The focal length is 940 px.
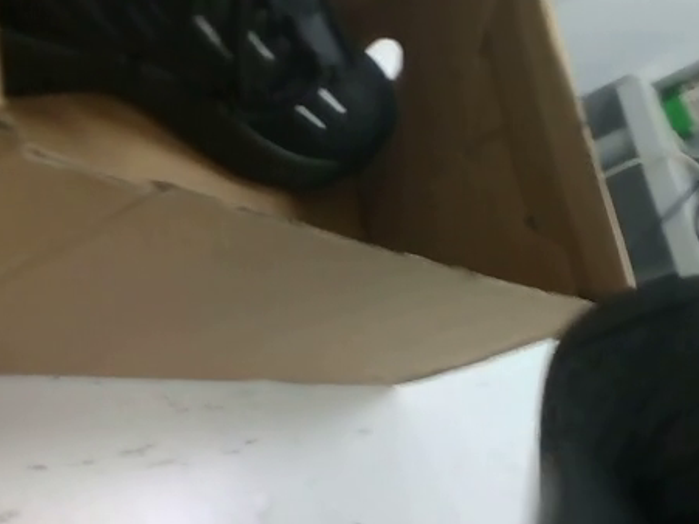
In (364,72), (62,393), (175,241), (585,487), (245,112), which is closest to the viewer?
(585,487)

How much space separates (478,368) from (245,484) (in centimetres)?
22.6

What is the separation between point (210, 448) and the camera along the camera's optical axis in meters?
0.35

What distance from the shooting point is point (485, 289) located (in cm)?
30.5

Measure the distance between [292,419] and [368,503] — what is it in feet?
0.18

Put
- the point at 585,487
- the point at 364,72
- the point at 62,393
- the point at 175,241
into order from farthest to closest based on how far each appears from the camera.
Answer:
the point at 364,72, the point at 62,393, the point at 175,241, the point at 585,487

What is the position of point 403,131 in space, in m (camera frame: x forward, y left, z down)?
(0.469, -0.027, -0.065)

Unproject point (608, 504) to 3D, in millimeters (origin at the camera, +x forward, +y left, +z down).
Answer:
(91, -26, 24)

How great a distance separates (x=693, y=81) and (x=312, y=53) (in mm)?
1096

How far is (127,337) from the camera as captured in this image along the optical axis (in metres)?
0.28

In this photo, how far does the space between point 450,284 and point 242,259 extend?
8.1 centimetres

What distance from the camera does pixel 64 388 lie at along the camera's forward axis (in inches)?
12.07

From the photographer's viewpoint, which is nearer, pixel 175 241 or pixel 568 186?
pixel 175 241

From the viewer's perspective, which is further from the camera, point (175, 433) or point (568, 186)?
point (568, 186)

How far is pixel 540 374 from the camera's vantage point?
0.62 metres

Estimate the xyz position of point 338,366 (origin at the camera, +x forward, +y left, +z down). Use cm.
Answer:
(38.6, 0.5, 4.3)

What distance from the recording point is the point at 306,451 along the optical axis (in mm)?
392

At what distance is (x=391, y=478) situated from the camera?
436 mm

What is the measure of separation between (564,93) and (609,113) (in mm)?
941

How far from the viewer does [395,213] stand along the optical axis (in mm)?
471

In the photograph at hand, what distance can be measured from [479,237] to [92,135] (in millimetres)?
179

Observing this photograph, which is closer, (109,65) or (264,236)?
(264,236)

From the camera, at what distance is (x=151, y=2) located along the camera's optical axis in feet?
1.03
